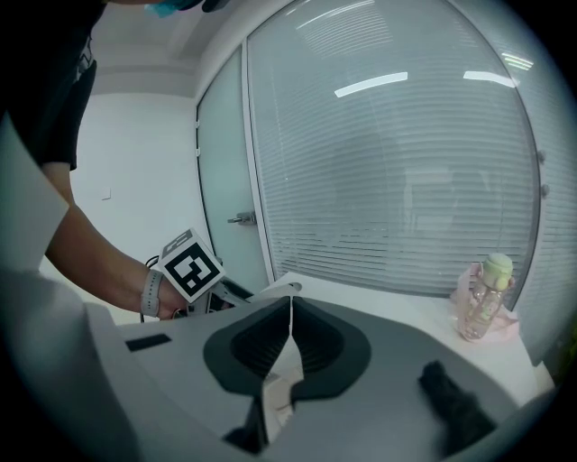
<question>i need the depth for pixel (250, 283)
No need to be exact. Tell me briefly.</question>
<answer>It's 100 centimetres away.</answer>
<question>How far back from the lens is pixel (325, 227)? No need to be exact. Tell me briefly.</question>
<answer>It's about 51 centimetres away.</answer>
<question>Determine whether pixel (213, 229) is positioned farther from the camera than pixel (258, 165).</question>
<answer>yep</answer>
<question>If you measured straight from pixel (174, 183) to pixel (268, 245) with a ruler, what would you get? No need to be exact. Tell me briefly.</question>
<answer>122 centimetres or so.</answer>
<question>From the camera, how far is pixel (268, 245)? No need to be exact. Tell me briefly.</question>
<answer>About 74 centimetres from the camera.</answer>
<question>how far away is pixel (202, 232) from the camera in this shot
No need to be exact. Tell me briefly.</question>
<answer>Looks like 131 centimetres.</answer>
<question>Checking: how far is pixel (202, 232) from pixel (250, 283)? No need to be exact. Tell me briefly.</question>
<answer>approx 80 centimetres</answer>
